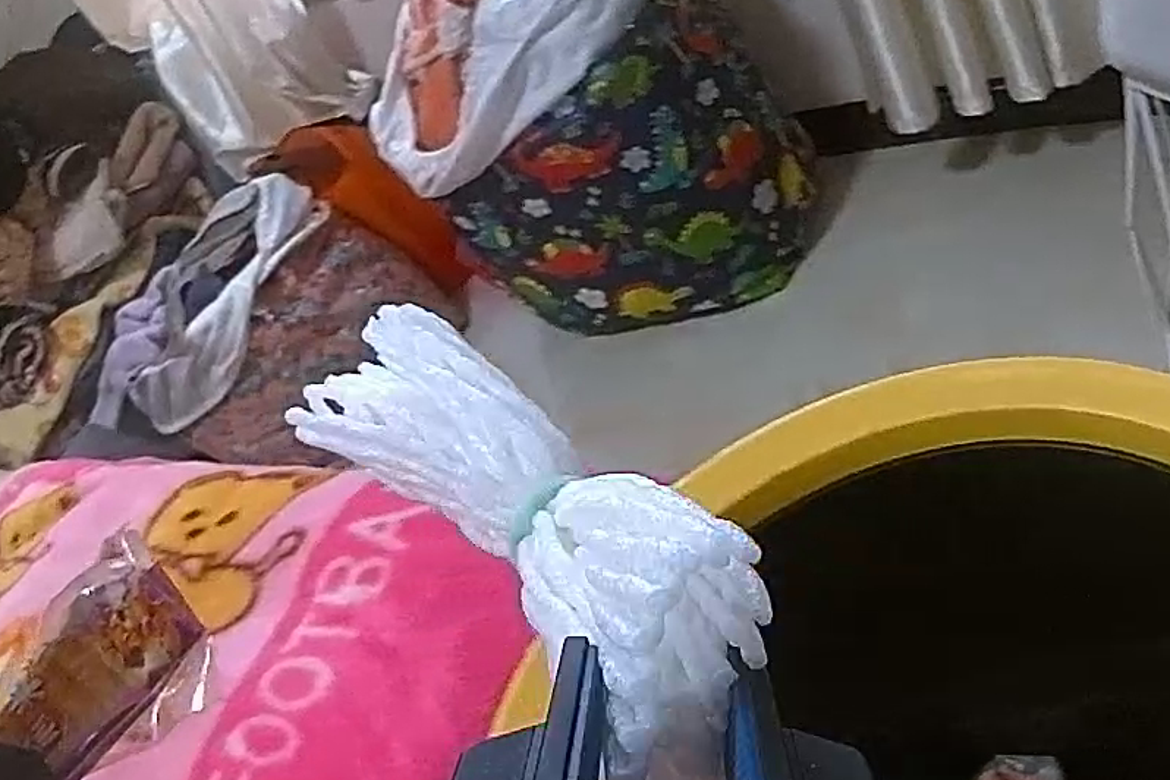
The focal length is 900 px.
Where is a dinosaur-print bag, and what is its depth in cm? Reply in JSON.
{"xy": [663, 189], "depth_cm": 115.8}
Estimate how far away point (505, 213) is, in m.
1.221
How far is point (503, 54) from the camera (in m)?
1.027
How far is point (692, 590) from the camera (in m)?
0.126
